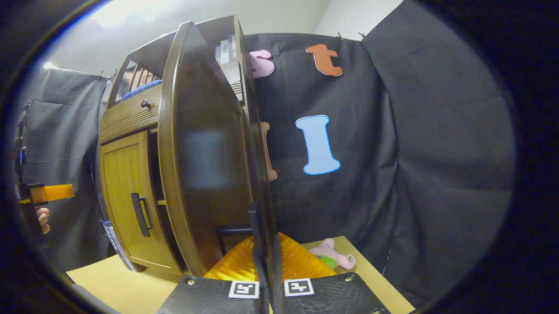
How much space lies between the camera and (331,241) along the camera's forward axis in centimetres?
58.2

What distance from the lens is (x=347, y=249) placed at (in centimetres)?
58.1

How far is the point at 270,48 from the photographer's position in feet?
2.578

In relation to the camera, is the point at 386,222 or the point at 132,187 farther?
the point at 386,222

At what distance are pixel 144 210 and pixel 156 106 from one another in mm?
325

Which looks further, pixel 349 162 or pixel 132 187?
pixel 349 162

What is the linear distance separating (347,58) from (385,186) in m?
0.851

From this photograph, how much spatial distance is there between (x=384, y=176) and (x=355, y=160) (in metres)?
0.201

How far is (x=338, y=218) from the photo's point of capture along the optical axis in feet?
2.404

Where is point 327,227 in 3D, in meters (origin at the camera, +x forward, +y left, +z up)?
(0.730, -0.238, -0.384)

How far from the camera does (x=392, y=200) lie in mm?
741

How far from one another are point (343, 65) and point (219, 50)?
68.6 centimetres

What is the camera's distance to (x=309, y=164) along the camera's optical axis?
73.5cm

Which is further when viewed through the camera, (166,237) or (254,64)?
(254,64)

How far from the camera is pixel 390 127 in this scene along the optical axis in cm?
72.6

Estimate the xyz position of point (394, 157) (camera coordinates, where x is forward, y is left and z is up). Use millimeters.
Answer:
(728, -602, 7)

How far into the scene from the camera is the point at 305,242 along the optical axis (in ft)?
2.372

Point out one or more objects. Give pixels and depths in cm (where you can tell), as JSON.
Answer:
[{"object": "table", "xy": [102, 286]}, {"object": "pink toy", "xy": [335, 255], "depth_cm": 42.5}]
